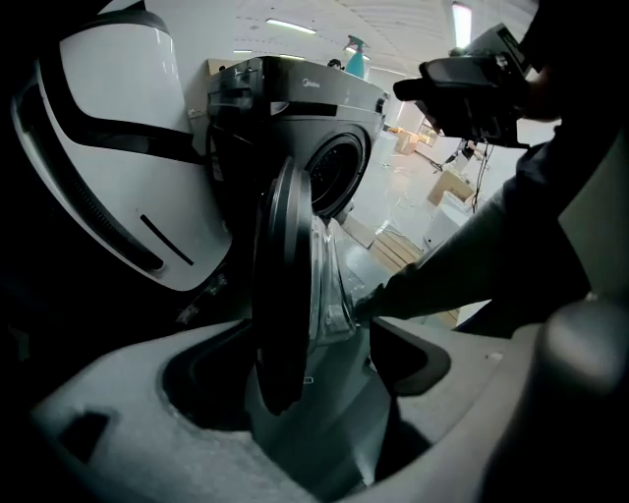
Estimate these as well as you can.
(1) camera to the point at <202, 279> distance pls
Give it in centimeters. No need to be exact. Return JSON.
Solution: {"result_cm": 49}
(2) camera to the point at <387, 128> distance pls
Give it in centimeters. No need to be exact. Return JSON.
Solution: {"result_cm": 340}
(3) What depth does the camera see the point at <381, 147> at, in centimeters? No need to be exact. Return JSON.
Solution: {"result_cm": 239}
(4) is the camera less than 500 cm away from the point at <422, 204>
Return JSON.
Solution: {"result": true}
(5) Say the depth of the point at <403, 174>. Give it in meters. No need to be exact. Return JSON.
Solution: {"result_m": 2.63}
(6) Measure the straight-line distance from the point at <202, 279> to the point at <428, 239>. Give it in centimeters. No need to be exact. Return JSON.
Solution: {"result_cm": 207}
